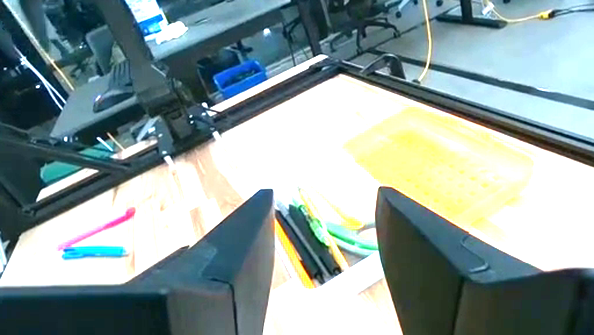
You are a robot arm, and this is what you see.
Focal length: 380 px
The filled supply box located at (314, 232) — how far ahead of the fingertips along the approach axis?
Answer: 25.2 centimeters
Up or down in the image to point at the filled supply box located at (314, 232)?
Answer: Down
